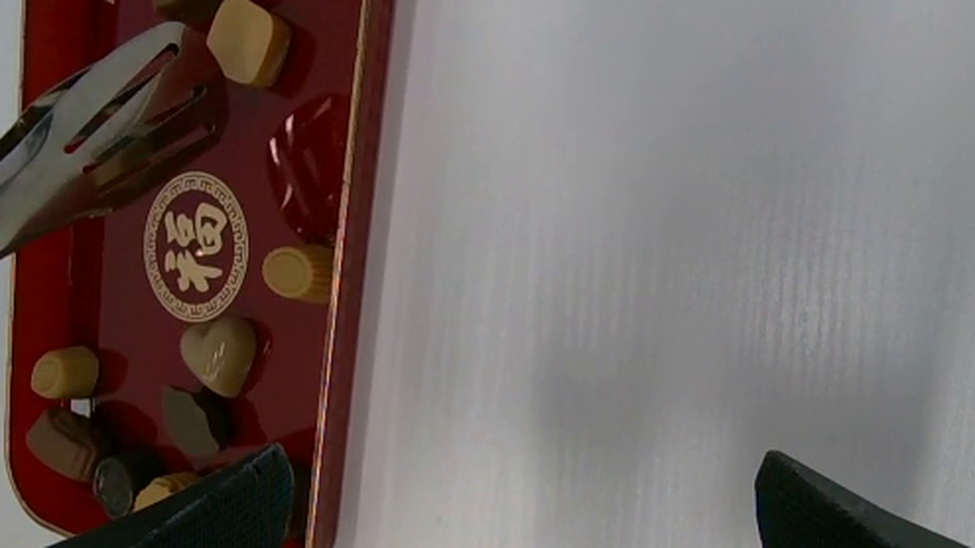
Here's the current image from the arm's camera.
Side to side, the width of the brown chocolate located at [197, 414] is about 2.5cm.
Depth-wise, of the cream heart located at [219, 349] and the red tray located at [87, 290], the nearer is the cream heart.
